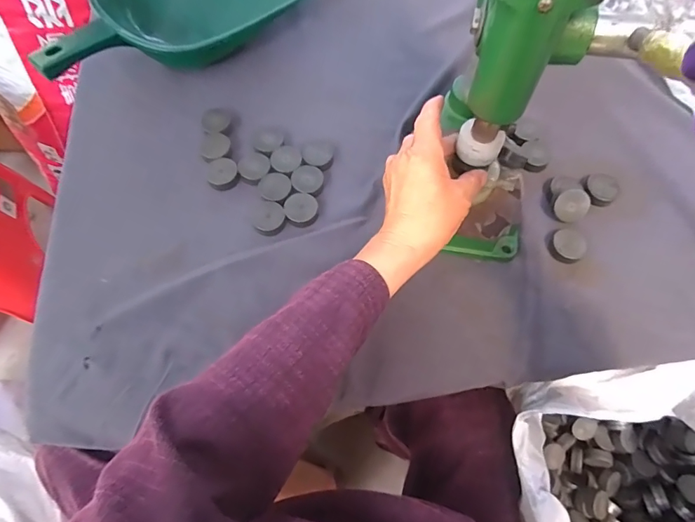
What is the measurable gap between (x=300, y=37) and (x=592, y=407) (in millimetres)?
531

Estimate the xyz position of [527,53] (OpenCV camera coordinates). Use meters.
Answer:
(0.117, -0.134, 0.292)

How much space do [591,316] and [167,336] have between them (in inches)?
15.47

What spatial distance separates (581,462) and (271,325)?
0.485 meters

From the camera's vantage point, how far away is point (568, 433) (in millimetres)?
568

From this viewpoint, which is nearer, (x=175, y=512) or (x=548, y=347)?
(x=175, y=512)

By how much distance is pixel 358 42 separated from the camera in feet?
1.873

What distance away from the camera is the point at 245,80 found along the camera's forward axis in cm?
52.6

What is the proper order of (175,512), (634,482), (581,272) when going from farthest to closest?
1. (634,482)
2. (581,272)
3. (175,512)

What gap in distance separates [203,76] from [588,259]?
1.506 feet

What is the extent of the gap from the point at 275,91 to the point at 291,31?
93mm

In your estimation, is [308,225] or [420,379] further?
[308,225]

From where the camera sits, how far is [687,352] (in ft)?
1.300

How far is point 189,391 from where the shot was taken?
0.917ft

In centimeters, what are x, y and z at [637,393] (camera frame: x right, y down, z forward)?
(28.9, 13.3, 43.1)

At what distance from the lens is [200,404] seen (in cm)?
27.4

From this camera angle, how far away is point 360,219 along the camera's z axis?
447 mm

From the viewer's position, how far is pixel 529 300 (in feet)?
1.339

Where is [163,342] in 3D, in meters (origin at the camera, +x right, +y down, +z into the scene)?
(-0.164, 0.073, 0.389)

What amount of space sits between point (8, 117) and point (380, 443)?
0.937m

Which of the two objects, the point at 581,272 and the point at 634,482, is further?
the point at 634,482

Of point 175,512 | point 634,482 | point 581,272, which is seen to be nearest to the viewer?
point 175,512

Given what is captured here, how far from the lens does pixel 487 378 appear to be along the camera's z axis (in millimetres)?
384
